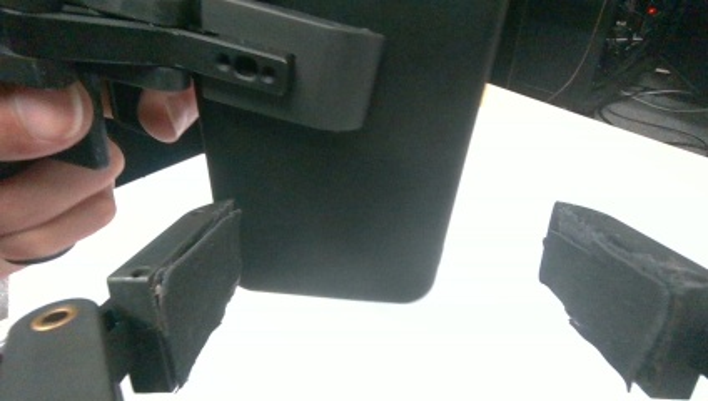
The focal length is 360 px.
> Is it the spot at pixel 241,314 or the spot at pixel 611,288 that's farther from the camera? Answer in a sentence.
The spot at pixel 241,314 is the more distant one.
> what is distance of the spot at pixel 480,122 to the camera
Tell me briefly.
41.9 cm or so.
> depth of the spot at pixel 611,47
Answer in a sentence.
I'd estimate 138.7 cm.
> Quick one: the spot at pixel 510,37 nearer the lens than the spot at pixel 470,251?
No.
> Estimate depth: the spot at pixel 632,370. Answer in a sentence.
I'd say 6.6 cm.
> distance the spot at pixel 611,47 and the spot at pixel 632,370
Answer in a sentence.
I get 173.8 cm.
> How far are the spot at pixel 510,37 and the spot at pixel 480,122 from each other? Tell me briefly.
Roughly 107.8 cm.
